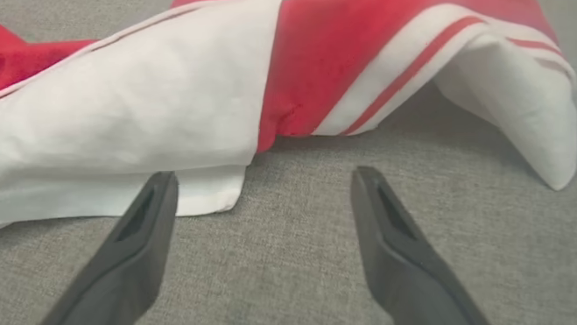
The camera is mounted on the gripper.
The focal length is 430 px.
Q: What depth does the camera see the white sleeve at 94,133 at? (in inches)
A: Estimated at 5.7 in.
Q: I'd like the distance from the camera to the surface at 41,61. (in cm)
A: The surface at 41,61 sits about 18.6 cm away.
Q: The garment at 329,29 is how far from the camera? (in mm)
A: Its depth is about 143 mm.
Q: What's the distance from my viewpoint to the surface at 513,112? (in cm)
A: I'd estimate 15.8 cm.
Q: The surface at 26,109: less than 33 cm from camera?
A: yes
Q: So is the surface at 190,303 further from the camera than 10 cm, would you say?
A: yes
